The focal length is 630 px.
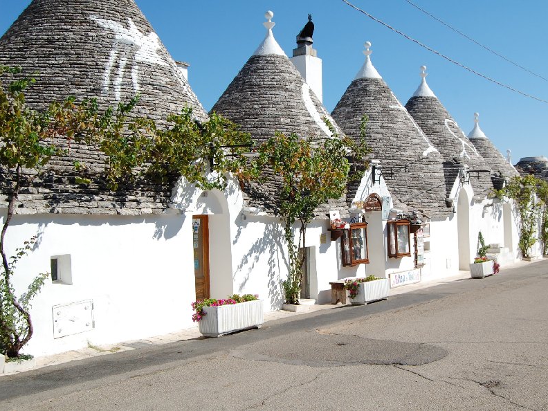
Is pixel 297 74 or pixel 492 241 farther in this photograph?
pixel 492 241

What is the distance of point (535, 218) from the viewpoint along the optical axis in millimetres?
30174

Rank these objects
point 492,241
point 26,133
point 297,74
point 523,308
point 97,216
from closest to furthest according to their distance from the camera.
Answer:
1. point 26,133
2. point 97,216
3. point 523,308
4. point 297,74
5. point 492,241

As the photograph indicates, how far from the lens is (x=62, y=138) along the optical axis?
39.1 feet

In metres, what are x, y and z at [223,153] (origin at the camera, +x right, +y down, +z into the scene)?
(-1.09, -1.12, 13.55)

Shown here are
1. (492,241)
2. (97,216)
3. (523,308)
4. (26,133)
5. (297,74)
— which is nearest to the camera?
(26,133)

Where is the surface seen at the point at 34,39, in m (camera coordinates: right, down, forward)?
(-5.54, -3.83, 14.63)

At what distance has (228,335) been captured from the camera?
11579 mm

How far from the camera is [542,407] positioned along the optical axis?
265 inches

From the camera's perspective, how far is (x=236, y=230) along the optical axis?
45.7 ft

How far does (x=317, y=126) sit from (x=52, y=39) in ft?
25.1

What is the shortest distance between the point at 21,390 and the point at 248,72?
13.5 meters

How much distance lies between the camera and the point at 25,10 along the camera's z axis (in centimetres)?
1573

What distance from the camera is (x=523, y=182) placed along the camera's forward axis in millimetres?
28082

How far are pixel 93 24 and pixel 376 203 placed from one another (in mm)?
9129

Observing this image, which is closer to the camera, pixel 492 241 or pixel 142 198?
pixel 142 198

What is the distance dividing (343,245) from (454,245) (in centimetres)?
849

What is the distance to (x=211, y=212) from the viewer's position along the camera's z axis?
13.7 m

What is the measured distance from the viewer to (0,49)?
14671 mm

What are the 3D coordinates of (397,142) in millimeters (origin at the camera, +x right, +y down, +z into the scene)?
(4448, -2280, 22792)

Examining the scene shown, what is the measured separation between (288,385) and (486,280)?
14785 millimetres

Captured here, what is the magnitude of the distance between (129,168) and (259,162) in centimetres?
370

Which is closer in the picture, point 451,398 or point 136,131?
point 451,398
